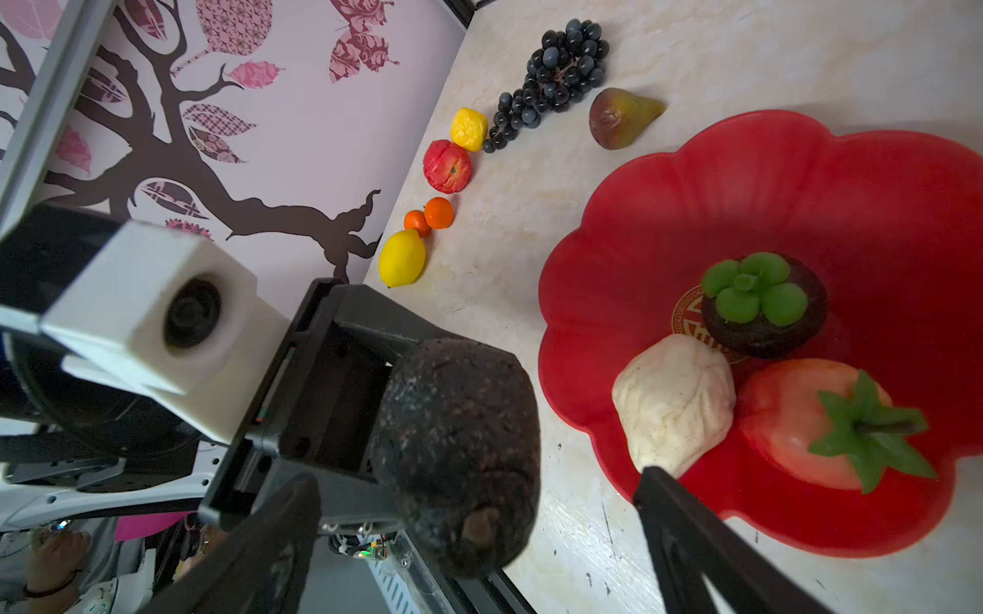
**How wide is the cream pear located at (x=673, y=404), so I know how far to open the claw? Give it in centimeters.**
around 7.9 cm

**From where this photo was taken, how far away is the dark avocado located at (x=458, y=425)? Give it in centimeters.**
around 9.0 cm

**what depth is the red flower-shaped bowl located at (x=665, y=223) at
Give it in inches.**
around 11.5 in

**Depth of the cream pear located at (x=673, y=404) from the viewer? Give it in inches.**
around 8.1 in

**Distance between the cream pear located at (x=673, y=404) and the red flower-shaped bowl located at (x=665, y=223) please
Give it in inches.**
around 6.0 in

